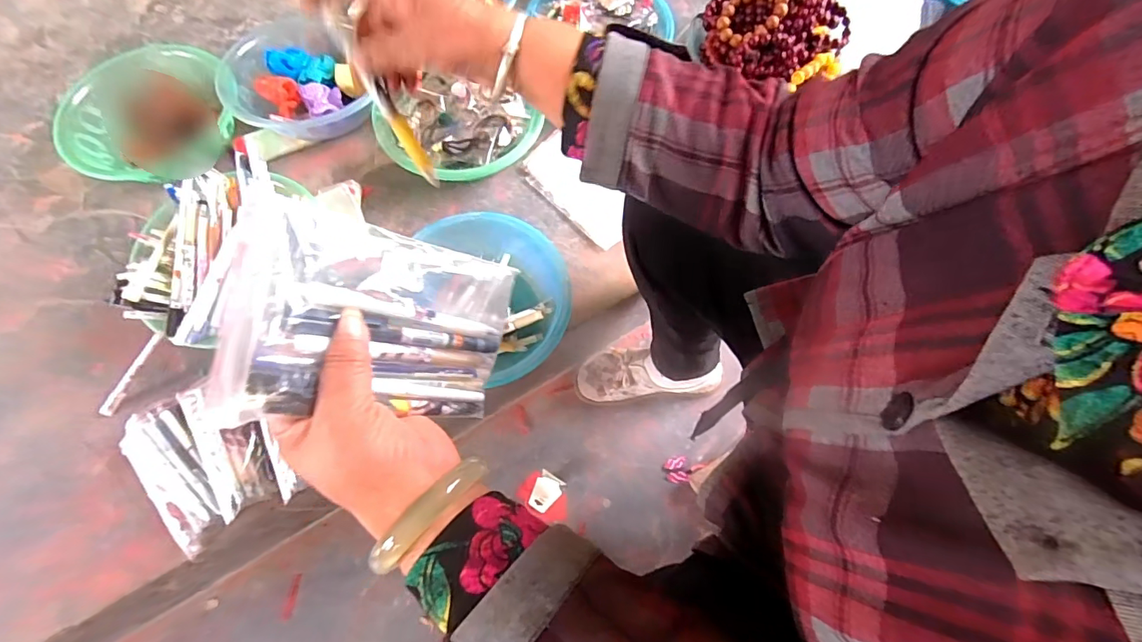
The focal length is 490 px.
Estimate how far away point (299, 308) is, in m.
0.279
